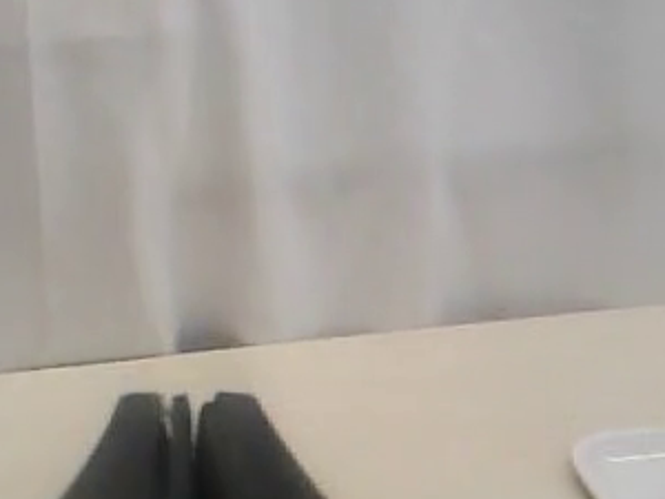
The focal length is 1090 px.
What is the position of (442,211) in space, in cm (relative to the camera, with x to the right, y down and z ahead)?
(7.4, -2.6, 75.6)

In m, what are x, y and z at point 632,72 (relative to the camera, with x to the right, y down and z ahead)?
(0.196, -0.117, 0.750)

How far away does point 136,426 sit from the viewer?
0.104 m

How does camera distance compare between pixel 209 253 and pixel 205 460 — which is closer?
pixel 205 460

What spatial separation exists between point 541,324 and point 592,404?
114 mm

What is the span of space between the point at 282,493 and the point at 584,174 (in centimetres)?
70.5

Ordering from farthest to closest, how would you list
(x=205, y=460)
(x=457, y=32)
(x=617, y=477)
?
1. (x=457, y=32)
2. (x=617, y=477)
3. (x=205, y=460)

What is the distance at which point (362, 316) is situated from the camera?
77.4 centimetres

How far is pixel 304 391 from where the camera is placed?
704 mm

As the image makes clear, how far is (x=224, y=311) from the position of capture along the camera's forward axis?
29.49 inches

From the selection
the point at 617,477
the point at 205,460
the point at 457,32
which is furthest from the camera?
the point at 457,32

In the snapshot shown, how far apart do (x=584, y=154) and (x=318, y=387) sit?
0.794ft

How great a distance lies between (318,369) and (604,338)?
0.645 ft

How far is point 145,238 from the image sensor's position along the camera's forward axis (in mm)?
707

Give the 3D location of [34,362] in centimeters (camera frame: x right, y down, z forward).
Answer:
(-20.4, 7.8, 73.3)

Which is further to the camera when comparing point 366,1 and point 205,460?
point 366,1

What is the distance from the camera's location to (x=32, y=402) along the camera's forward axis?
0.697 m

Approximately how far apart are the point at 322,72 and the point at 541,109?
15.3cm

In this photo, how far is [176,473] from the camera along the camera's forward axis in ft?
0.314

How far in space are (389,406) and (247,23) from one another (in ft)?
0.827

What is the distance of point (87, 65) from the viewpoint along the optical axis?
65.9 cm

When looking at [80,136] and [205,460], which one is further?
[80,136]

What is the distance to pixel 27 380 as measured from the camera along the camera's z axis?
0.726 meters
